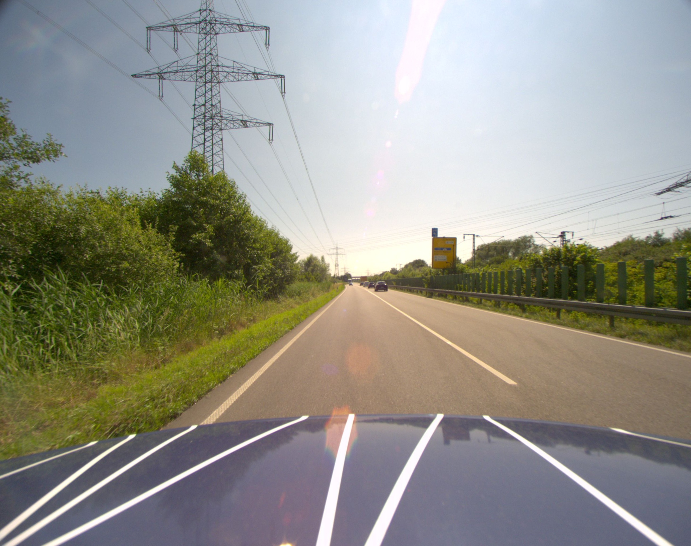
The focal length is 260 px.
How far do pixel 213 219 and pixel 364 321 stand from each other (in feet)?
35.1

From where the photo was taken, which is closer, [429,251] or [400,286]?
[429,251]

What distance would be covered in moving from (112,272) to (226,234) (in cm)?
677

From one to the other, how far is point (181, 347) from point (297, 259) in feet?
67.4

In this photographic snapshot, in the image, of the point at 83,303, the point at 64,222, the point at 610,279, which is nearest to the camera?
the point at 83,303

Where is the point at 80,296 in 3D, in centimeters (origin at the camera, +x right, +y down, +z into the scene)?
(-590, 54, 599)

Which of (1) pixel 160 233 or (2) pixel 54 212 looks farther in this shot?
(1) pixel 160 233

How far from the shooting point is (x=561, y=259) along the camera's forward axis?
13606mm

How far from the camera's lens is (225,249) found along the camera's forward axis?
13729 millimetres

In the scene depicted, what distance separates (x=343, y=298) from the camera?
25293 mm

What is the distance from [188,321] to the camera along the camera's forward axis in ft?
23.1

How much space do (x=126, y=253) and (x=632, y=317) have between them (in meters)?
14.0

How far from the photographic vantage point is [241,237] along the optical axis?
46.1ft

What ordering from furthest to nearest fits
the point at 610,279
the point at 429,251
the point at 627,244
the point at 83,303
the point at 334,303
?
the point at 627,244
the point at 429,251
the point at 334,303
the point at 610,279
the point at 83,303

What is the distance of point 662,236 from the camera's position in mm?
33739

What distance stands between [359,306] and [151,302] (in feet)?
39.7

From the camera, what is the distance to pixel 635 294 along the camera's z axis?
31.7 feet

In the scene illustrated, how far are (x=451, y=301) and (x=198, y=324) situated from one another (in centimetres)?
1607

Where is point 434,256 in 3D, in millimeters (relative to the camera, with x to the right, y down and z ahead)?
(9067, -1608, 26518)

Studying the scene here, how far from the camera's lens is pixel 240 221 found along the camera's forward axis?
14057 millimetres

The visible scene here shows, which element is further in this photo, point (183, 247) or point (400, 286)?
point (400, 286)

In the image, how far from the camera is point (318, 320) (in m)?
11.4

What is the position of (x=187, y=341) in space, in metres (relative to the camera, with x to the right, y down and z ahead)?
(-4.36, 1.90, 7.33)
